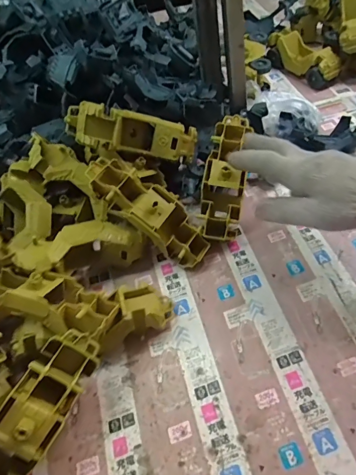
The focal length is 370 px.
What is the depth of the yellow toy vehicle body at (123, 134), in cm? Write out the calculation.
Edge pixels: (65, 119), (195, 149)
Physical size ≈ 18.1 cm
Size in pixels = √((195 − 65)² + (149 − 119)²) = 133 px
Depth = focal length × physical size / size in pixels = 370 × 18.1 / 133 = 50.4 cm
